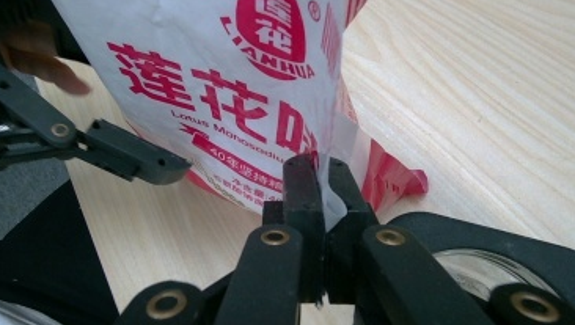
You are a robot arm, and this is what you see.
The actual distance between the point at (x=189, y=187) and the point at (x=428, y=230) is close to 16.3 cm.
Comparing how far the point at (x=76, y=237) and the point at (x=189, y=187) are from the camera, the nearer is the point at (x=189, y=187).
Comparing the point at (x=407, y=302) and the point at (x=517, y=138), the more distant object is the point at (x=517, y=138).
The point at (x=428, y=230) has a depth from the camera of 11.8 cm.
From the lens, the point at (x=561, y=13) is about 24.1 cm away.
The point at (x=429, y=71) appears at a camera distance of 23.9 cm.
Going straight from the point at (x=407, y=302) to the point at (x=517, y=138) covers 20.1 cm.
